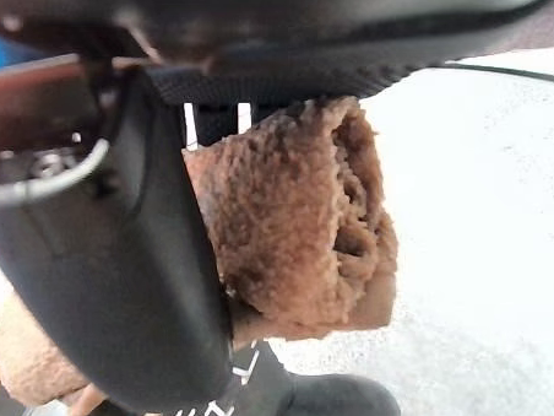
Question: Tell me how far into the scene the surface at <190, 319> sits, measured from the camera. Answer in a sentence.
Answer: Judging by eye, the surface at <190, 319> is 7.3 cm from the camera.

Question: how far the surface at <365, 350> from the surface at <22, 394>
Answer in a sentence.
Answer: The direct distance between the surface at <365, 350> and the surface at <22, 394> works out to 44.1 cm.

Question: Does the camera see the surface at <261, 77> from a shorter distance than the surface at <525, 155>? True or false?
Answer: true

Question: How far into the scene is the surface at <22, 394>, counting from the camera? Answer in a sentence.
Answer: The surface at <22, 394> has a depth from the camera of 12.5 cm.

